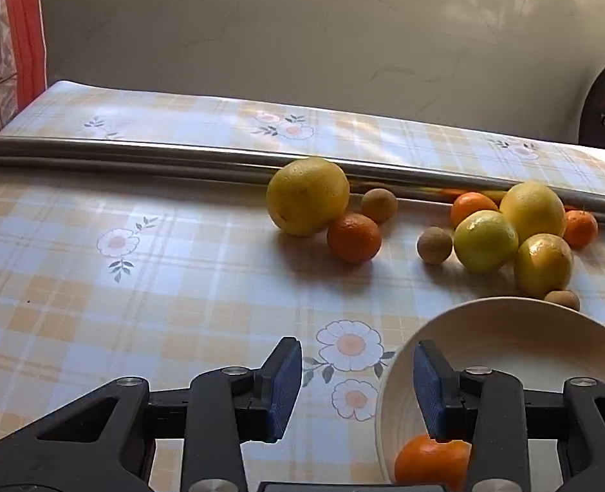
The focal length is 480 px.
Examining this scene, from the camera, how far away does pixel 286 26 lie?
1366mm

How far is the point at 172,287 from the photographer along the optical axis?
1.002 feet

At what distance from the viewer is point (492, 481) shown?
0.061 metres

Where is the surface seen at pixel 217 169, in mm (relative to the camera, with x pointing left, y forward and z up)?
(71, 390, 62)

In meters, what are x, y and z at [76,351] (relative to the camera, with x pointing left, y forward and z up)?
(0.134, 0.257, -0.061)

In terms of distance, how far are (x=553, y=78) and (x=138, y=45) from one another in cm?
139.2

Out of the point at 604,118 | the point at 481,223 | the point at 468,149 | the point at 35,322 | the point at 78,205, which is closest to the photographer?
the point at 35,322

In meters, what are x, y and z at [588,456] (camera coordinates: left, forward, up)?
(-0.046, 0.063, -0.035)

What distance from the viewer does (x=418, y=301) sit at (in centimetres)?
31.8

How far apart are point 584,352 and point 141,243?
12.36 inches

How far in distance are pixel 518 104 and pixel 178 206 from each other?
1.465 m

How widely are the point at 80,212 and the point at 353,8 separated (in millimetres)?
1233

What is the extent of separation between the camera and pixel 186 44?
4.611 ft

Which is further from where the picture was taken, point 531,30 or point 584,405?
point 531,30

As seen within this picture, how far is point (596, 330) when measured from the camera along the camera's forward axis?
0.269m

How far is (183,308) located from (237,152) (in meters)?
0.151

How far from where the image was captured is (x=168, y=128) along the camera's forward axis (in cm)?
47.2

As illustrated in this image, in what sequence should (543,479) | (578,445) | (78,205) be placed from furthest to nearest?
(78,205) > (543,479) > (578,445)

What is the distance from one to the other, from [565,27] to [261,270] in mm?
1510

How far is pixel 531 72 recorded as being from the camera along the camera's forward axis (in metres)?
1.410

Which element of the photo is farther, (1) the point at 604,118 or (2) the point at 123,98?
(1) the point at 604,118

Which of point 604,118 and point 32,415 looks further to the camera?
point 604,118

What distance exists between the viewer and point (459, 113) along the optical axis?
59.80 inches
